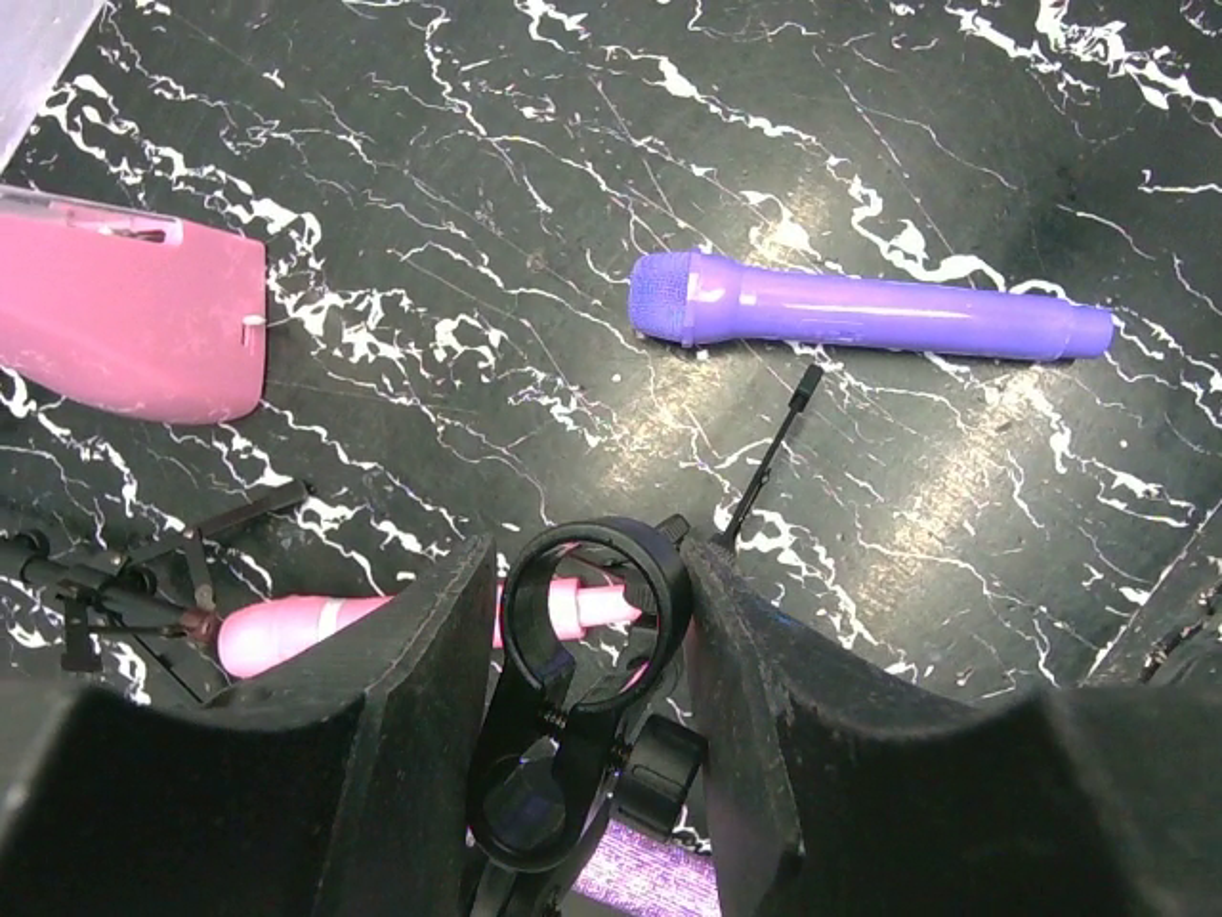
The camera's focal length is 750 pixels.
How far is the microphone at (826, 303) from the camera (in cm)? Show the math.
Real size ≈ 23.1 cm
Endpoints: (629, 296), (1109, 315)
Size in the image = √((1109 − 629)² + (315 − 296)²) = 480 px
Depth = focal length × real size ÷ size in the image = 750 × 23.1 ÷ 480 = 36.1 cm
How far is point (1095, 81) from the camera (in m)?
0.382
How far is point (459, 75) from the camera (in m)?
0.435
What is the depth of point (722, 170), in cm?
41.1
